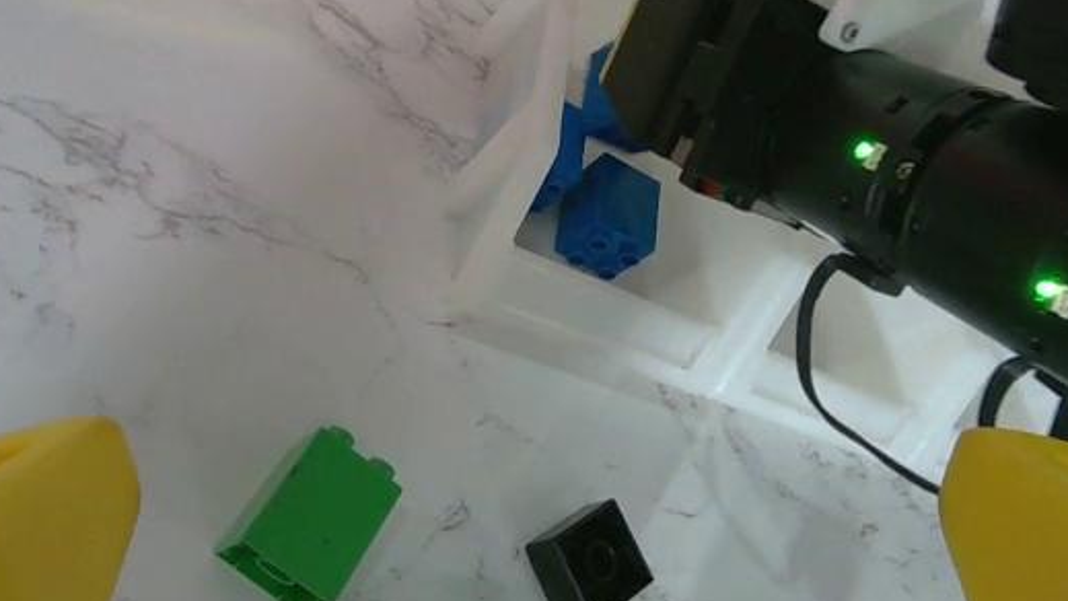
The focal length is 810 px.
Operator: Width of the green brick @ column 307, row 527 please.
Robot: approx. 47 mm
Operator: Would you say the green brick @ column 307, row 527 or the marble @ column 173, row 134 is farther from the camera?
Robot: the marble
